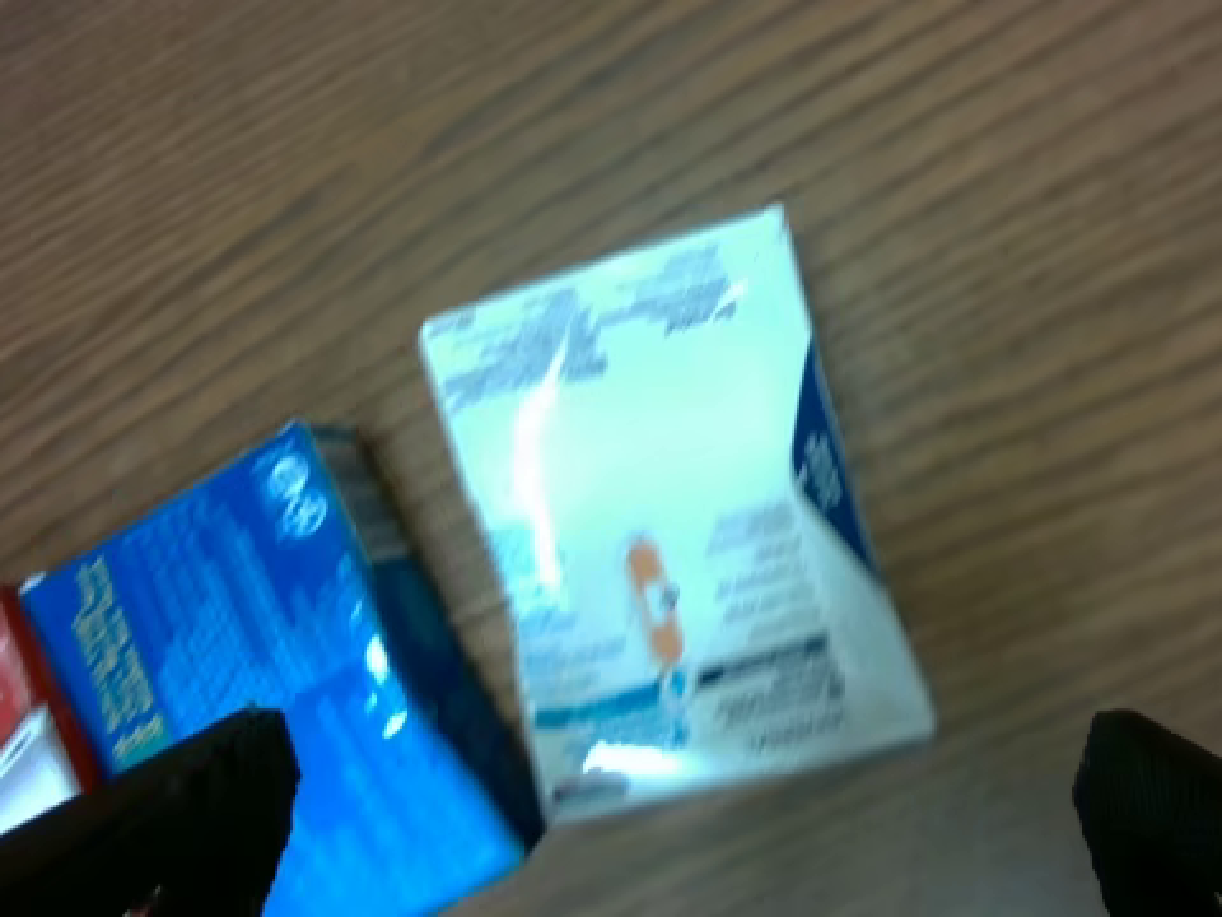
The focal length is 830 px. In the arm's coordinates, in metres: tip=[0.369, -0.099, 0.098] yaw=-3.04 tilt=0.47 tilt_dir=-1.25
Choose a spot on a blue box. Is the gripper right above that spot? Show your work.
Blue box: at (250, 599)
Going straight down, the gripper lands at: (714, 642)
Error right in the image ≈ -0.106 m
Error up in the image ≈ 0.004 m
Image right, in the arm's axes = (cos(yaw), sin(yaw)) = (cos(-3.04), sin(-3.04)) = (-0.995, -0.101)
Image up, in the arm's axes = (-sin(yaw), cos(yaw)) = (0.101, -0.995)
Move = error right · image right + error up · image up = -0.106 · (-0.995, -0.101) + 0.004 · (0.101, -0.995) = (0.106, 0.007) m
New position = tip + move = (0.369, -0.099) + (0.106, 0.007) = (0.475, -0.092) m
Length of the move = √(0.106² + 0.007²) = 0.106 m
Lined up (within 0.02 m)? 0.106 ≥ 0.02, so no
